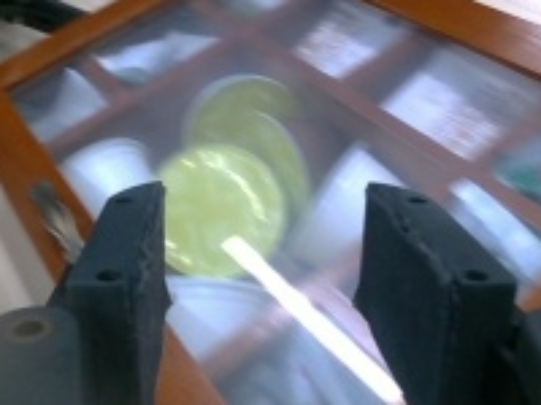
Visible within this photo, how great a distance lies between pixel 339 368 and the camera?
0.542 feet

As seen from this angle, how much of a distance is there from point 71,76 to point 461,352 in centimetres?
24.1

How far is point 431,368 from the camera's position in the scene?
8.1cm

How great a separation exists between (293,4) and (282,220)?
0.130 metres

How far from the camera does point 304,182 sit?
0.213m

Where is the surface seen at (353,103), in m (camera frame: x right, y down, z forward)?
(0.031, -0.038, 0.232)

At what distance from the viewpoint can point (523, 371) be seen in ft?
0.231

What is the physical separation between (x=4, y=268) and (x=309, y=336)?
0.575 feet

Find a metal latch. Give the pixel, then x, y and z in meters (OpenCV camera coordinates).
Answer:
(52, 217), at (-0.079, 0.005, 0.206)

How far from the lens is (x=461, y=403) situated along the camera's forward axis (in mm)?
79

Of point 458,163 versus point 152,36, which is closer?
point 458,163

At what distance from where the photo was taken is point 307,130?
0.228 m

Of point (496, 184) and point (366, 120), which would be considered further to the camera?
point (366, 120)

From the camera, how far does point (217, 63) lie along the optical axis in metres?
0.266

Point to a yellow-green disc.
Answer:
(220, 193)

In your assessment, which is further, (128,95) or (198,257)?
(128,95)

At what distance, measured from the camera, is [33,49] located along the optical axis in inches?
11.11

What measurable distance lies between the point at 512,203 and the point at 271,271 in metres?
0.076

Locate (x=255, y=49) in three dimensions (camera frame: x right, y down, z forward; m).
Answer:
(-0.007, -0.069, 0.267)
